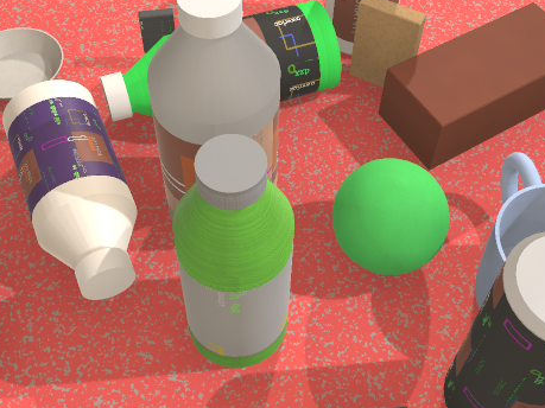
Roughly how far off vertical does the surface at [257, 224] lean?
Approx. 26°
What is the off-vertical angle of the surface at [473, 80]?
Approx. 90°
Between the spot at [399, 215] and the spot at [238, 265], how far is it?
Approx. 11.2 centimetres
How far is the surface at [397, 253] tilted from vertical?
Approx. 21°
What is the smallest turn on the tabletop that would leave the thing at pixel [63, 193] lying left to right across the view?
Approx. 66°
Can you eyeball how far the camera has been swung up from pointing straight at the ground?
Approx. 33°
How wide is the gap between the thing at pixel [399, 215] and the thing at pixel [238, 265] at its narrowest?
Approx. 3.8 centimetres
